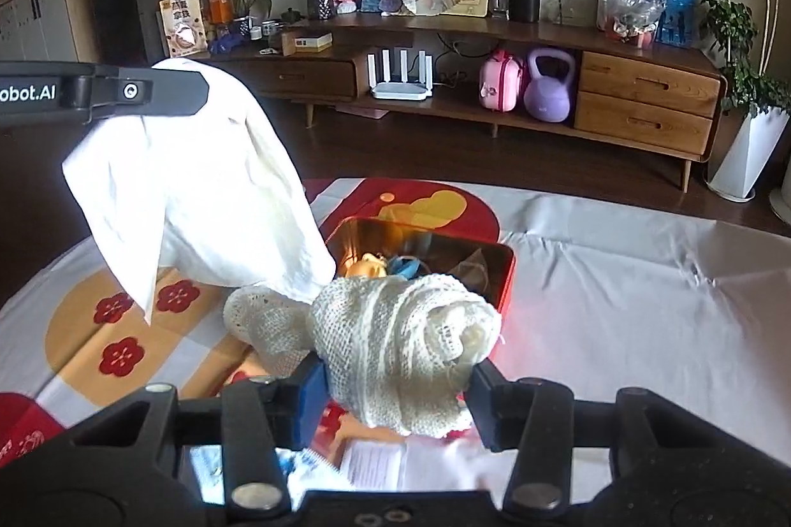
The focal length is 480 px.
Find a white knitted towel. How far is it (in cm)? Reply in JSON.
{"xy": [400, 345], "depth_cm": 12.4}
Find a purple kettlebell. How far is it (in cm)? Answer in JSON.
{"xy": [549, 97], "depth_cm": 153.3}
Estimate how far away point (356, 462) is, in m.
0.332
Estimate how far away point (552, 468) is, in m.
0.063
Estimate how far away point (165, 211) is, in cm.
18.0
